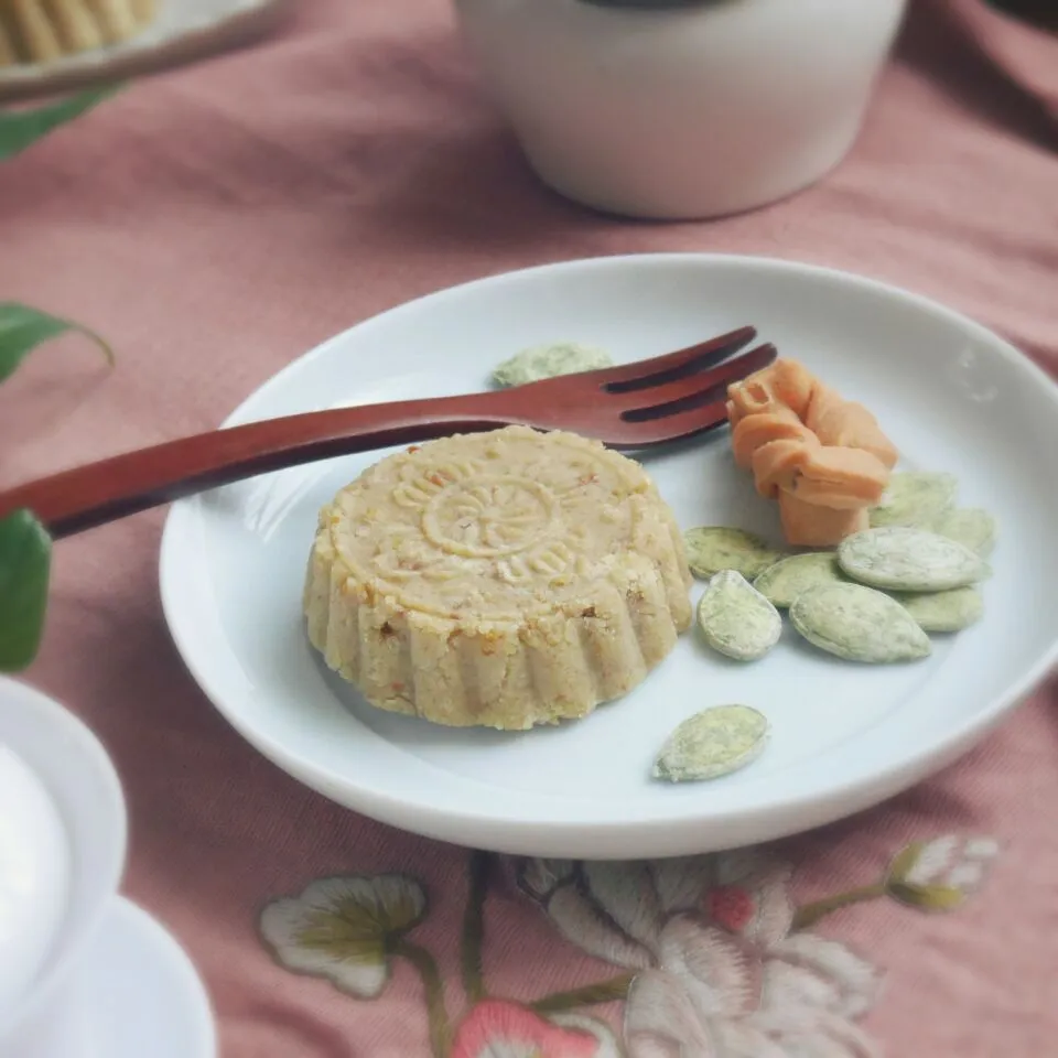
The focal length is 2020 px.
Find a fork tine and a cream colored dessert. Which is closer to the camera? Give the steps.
Fork tine: at (691, 386), depth ≈ 30.8 cm
Cream colored dessert: at (496, 579), depth ≈ 26.0 cm
Depths: 26.0 < 30.8
Answer: cream colored dessert
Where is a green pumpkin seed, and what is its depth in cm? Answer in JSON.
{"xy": [909, 560], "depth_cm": 26.8}
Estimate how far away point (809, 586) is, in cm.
27.0
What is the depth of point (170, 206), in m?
0.39
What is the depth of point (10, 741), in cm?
20.2
